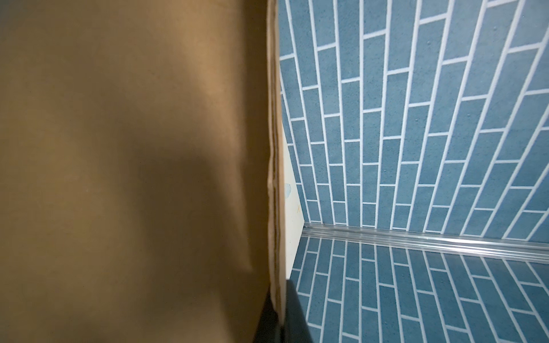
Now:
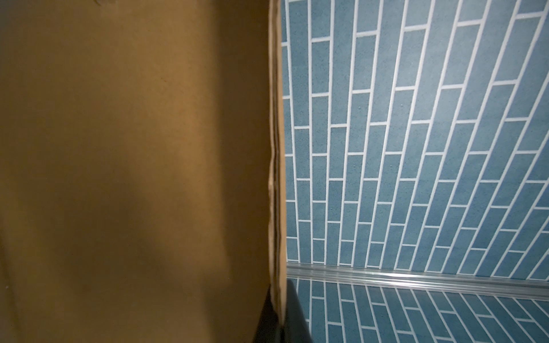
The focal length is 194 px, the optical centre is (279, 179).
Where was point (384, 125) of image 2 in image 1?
[464, 61]
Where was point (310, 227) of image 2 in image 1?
[359, 191]
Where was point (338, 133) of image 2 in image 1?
[396, 81]
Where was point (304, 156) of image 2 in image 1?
[353, 114]
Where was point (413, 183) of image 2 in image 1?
[499, 134]
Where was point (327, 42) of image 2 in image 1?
out of view
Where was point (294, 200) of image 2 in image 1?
[341, 164]
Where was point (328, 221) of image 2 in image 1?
[380, 184]
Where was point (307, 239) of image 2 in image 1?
[356, 203]
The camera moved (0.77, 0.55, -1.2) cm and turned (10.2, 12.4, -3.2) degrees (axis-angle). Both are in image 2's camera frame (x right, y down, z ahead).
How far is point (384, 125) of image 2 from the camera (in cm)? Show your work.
In image 1: (464, 61)
Lens distortion: small, but non-square pixels can throw off triangulation
Estimated depth ~ 41.9 cm
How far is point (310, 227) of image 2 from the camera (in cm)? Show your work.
In image 1: (359, 191)
Lens distortion: small
With the camera's turn undone = (359, 191) rotated by (-10.2, -12.4, 3.2) degrees = (313, 228)
Disparity in x = 313 - 310 = 3 px, too small to triangulate
Estimated depth ~ 57.1 cm
